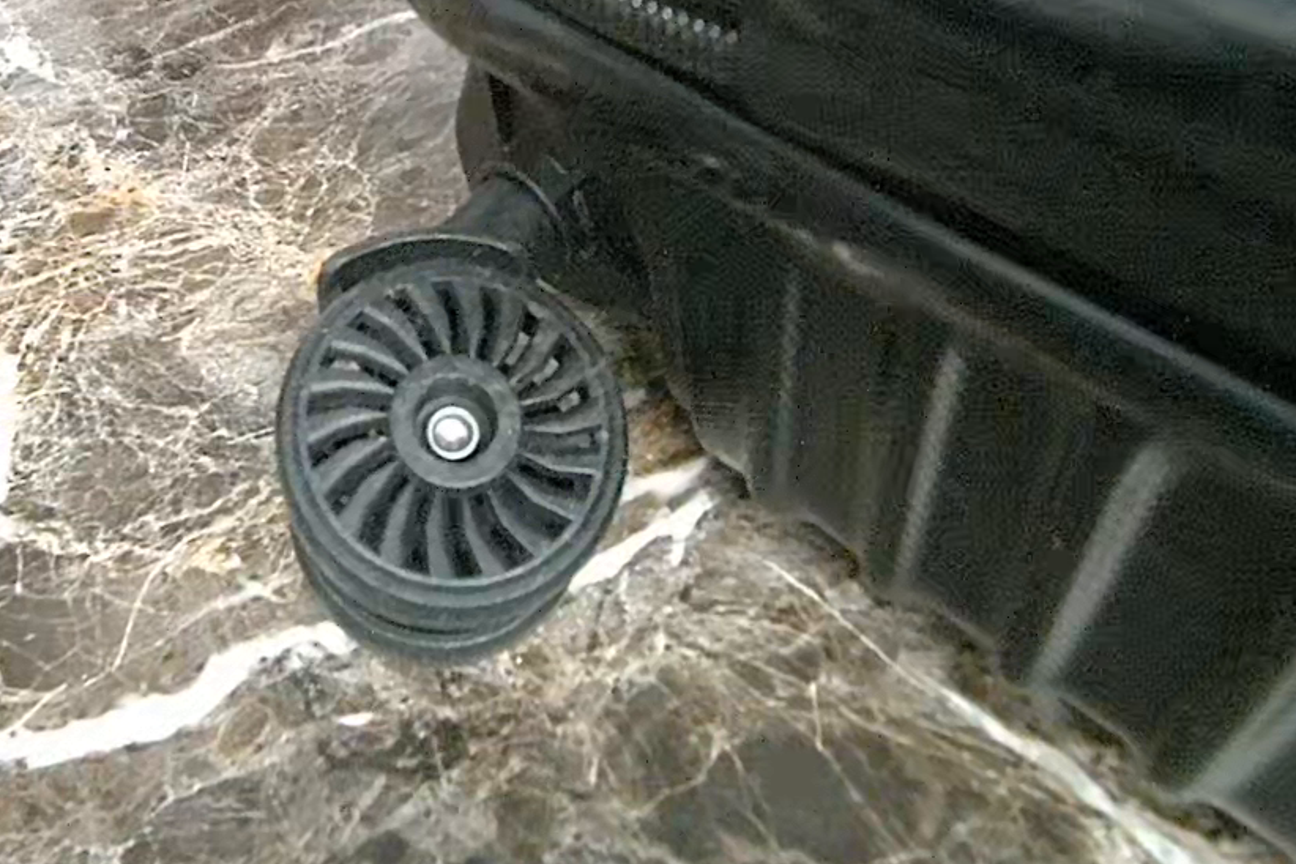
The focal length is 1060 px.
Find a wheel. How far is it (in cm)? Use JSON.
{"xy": [446, 420], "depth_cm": 16.0}
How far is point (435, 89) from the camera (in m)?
0.27
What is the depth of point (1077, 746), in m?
0.16
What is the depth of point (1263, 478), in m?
0.09
